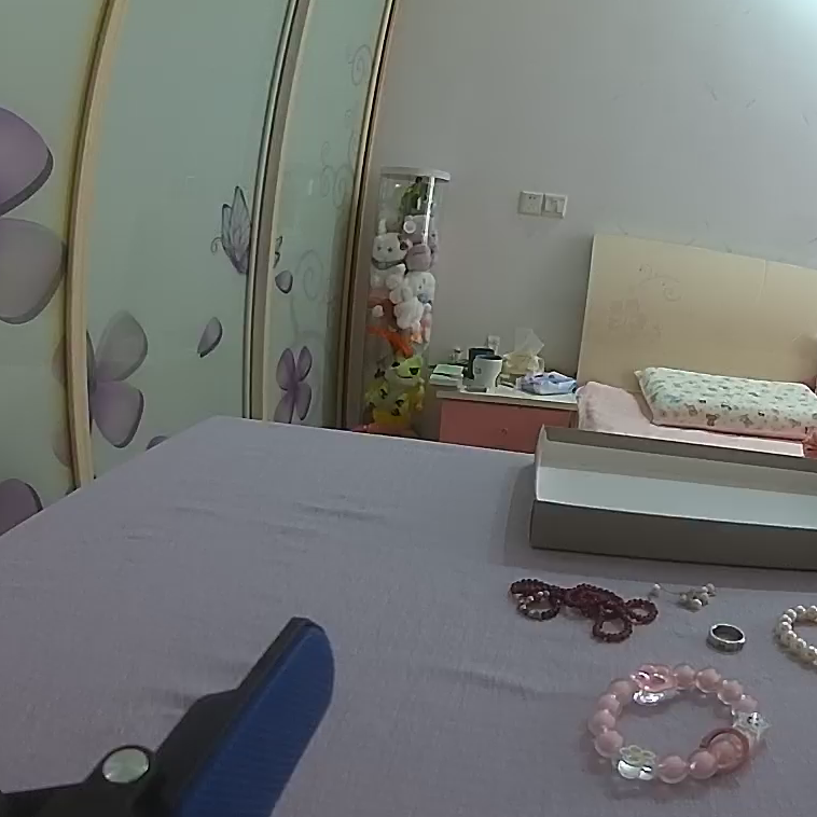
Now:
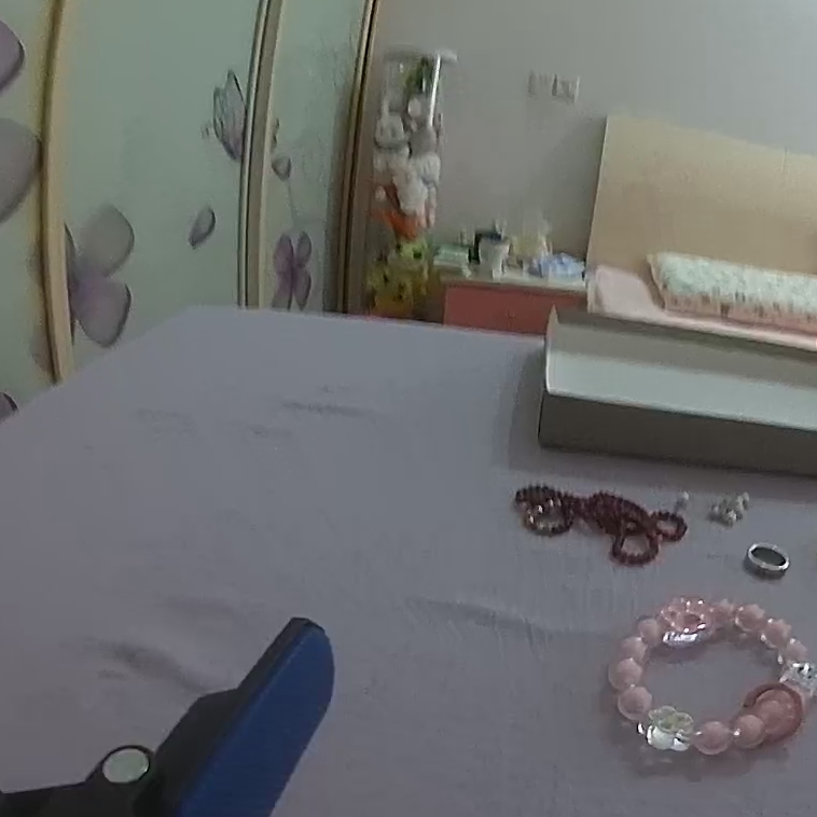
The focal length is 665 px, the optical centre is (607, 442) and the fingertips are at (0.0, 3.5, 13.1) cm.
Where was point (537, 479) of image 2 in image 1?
[528, 574]
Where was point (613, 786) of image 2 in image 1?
[592, 806]
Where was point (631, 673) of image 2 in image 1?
[606, 721]
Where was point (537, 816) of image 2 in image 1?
out of view
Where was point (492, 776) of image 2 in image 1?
[492, 797]
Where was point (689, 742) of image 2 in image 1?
[653, 772]
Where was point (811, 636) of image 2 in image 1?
[761, 694]
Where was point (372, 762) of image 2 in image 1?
[391, 786]
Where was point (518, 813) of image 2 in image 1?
out of view
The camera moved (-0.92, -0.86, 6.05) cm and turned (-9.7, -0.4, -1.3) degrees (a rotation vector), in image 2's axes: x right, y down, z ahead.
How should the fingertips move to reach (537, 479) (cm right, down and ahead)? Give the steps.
Same point in image 1: (528, 574)
Lens distortion: too large to triangulate
Estimated depth: about 36.6 cm
Right of the camera = (x - centre x) * depth / focal length = (537 - 607) * 36.6 / 665 = -3.9 cm
Down from the camera = (y - centre y) * depth / focal length = (479 - 442) * 36.6 / 665 = 2.0 cm
Offset = (right, down, depth) - fingertips = (-3.9, 2.0, 36.6) - (0.0, 3.5, 13.1) = (-3.9, -1.5, 23.5) cm
Is that point where the fingertips would close? no
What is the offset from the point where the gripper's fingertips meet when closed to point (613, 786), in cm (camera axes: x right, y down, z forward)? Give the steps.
Same point in image 1: (592, 806)
Lens distortion: too large to triangulate
Estimated depth: about 19.1 cm
Right of the camera: about 0.2 cm
Down from the camera: about 10.9 cm
Offset = (right, down, depth) - fingertips = (0.2, 10.9, 19.1) - (0.0, 3.5, 13.1) = (0.2, 7.4, 6.0) cm
Is that point where the fingertips would close? no
